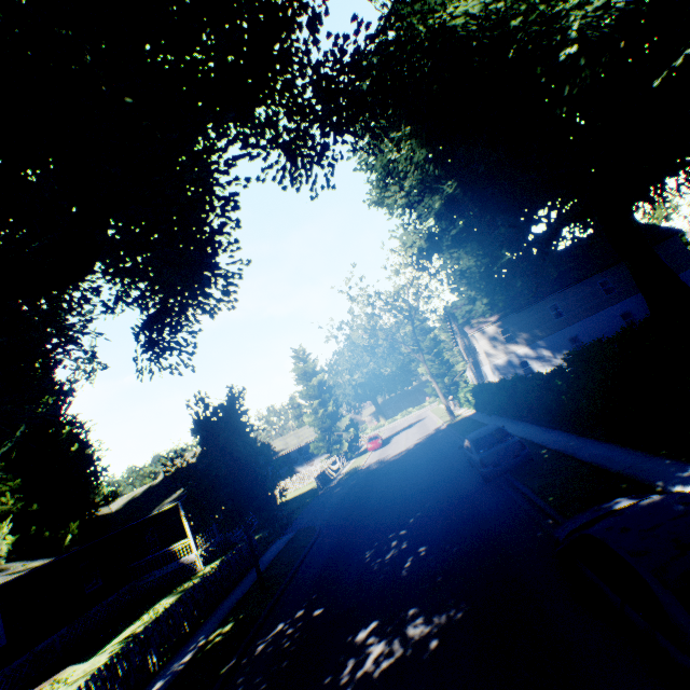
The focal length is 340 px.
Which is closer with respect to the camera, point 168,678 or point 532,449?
point 168,678

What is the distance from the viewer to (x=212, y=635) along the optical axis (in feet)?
35.9

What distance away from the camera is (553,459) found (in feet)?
39.3

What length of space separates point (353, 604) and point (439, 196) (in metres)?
22.3

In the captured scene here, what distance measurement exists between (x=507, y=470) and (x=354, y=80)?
15507 mm

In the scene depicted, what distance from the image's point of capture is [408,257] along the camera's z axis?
105ft

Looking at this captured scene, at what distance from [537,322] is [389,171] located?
19.7m

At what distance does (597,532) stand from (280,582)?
11.7 m

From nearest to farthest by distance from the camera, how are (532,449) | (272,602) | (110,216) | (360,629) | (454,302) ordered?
(360,629)
(272,602)
(110,216)
(532,449)
(454,302)

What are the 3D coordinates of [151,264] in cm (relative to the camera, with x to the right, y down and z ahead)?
(-1096, -455, 1955)

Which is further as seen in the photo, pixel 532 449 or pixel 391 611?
pixel 532 449

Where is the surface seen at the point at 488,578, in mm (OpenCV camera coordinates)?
(3101, 5029, 7434)

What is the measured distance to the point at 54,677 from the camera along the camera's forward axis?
14523 mm

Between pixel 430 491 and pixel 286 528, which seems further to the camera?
pixel 286 528

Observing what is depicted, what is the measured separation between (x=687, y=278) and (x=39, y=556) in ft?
170

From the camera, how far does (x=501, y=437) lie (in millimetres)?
13023

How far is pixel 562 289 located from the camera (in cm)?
3253

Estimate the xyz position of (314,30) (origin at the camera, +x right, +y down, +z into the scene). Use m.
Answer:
(-0.94, -9.64, 10.59)

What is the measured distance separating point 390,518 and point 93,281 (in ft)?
56.5

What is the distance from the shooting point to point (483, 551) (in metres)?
8.58

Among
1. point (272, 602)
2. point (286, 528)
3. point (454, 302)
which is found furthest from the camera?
point (454, 302)

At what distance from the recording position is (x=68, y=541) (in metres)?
18.6

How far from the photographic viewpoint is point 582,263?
1352 inches
